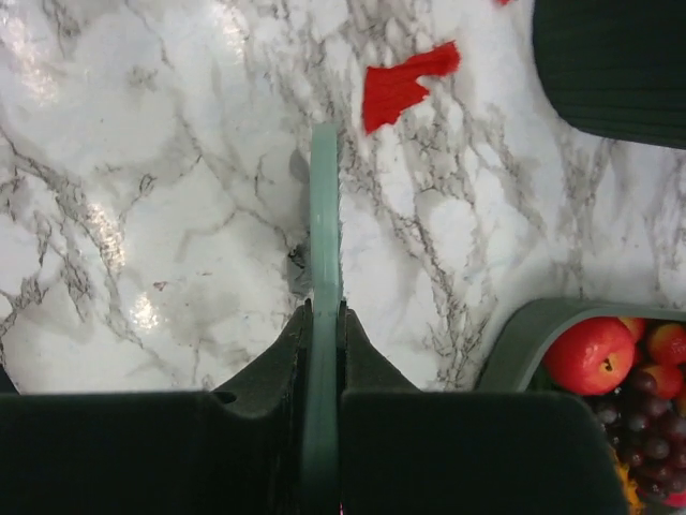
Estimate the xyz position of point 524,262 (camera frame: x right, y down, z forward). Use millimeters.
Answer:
(162, 2, 380)

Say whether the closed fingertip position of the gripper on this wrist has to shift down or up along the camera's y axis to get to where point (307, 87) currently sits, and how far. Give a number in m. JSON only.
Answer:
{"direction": "up", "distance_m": 0.132}

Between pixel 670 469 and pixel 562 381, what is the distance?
5.15 inches

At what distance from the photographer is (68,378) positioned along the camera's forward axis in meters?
0.285

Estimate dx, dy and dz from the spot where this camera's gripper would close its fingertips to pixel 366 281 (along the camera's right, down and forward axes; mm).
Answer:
(22, -2, 186)

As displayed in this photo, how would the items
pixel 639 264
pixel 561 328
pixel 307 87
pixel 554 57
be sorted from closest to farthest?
pixel 307 87, pixel 554 57, pixel 561 328, pixel 639 264

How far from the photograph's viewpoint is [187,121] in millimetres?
259

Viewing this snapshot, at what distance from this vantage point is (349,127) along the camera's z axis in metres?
0.292

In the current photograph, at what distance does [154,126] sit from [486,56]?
0.772ft

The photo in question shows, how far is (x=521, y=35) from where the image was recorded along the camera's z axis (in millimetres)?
310

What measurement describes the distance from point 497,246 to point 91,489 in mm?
369

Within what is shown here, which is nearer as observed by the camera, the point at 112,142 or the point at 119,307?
the point at 112,142

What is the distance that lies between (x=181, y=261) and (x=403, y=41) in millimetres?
212

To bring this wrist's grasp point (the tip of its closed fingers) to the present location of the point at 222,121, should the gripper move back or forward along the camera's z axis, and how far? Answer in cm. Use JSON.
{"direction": "forward", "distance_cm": 11.6}

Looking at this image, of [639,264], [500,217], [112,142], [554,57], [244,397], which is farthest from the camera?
[639,264]

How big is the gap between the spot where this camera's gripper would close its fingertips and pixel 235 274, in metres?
0.167

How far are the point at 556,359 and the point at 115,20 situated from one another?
40.6cm

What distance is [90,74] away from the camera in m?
0.236

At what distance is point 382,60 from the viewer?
284 millimetres

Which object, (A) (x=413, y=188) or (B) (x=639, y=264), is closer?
(A) (x=413, y=188)

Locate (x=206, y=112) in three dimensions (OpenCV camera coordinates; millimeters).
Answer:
(-87, -92, 261)

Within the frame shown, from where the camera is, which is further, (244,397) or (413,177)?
(413,177)

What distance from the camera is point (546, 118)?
1.113 feet

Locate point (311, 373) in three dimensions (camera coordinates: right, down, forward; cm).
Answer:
(-0.8, 2.5, 9.3)

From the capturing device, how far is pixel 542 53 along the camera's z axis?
0.307 meters

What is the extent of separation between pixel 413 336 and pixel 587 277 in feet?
0.632

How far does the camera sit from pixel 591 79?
0.279 metres
